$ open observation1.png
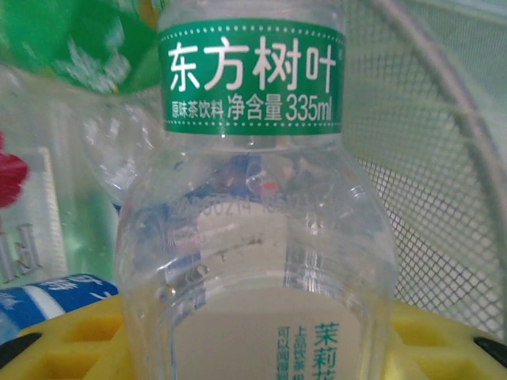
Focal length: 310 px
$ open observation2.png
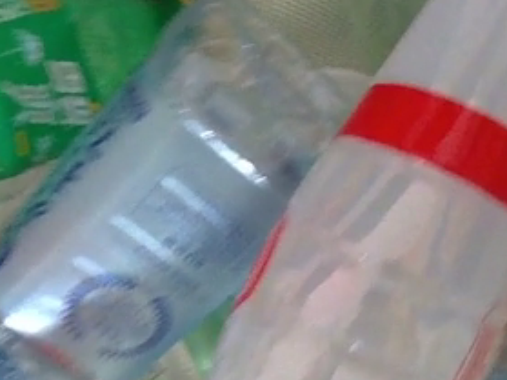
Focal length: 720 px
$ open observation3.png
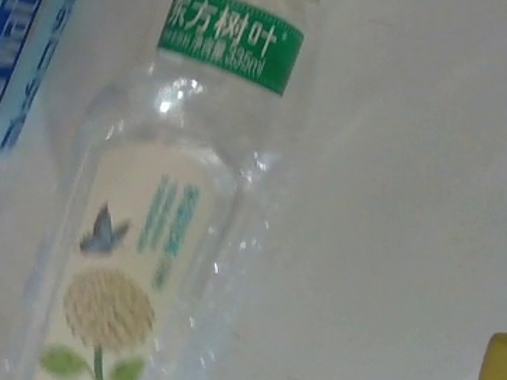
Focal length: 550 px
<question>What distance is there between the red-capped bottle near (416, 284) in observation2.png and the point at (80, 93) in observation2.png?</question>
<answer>13.8 centimetres</answer>
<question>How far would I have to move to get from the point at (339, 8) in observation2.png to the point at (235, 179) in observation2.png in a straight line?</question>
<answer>12.6 centimetres</answer>
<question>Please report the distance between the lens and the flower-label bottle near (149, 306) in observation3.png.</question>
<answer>14.1 centimetres</answer>
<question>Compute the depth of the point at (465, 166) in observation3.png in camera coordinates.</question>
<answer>17.3 centimetres</answer>
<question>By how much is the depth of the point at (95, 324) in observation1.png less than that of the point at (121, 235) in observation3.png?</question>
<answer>7.0 centimetres</answer>
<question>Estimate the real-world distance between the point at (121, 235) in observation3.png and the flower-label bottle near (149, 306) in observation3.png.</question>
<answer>2.0 centimetres</answer>
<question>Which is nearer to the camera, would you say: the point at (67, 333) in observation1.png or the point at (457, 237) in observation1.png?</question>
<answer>the point at (67, 333) in observation1.png</answer>
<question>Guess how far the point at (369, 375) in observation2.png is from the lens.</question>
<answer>12.7 centimetres</answer>
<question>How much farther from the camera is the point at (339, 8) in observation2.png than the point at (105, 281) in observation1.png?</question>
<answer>15.1 centimetres</answer>
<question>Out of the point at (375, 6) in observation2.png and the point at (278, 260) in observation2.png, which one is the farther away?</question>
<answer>the point at (375, 6) in observation2.png</answer>
